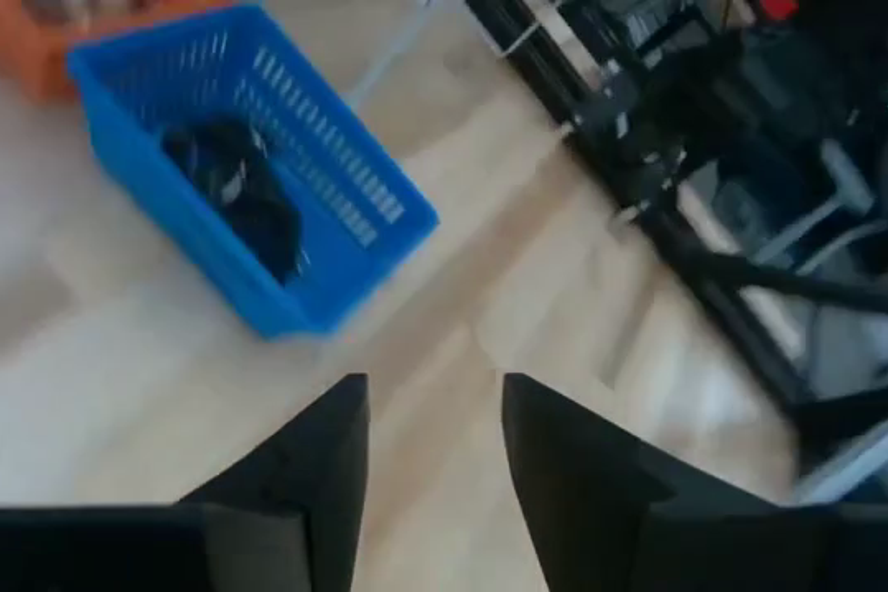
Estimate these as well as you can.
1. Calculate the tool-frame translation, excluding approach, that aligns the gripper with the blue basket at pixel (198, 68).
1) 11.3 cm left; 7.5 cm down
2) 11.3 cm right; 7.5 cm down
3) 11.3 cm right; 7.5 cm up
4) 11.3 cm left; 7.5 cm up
4) 11.3 cm left; 7.5 cm up
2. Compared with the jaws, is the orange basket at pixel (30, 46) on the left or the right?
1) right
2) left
2) left
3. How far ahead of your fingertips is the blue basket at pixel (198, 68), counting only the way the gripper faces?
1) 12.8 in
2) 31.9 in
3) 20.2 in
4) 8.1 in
4) 8.1 in
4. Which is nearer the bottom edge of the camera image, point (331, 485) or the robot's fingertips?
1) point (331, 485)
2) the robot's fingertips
1) point (331, 485)
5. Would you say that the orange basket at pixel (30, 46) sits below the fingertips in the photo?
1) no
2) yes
1) no
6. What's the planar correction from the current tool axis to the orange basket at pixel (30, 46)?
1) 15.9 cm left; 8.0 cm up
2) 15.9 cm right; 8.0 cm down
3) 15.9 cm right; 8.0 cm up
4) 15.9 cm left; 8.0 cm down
1) 15.9 cm left; 8.0 cm up
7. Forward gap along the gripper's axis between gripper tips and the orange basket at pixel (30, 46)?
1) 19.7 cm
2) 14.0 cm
2) 14.0 cm
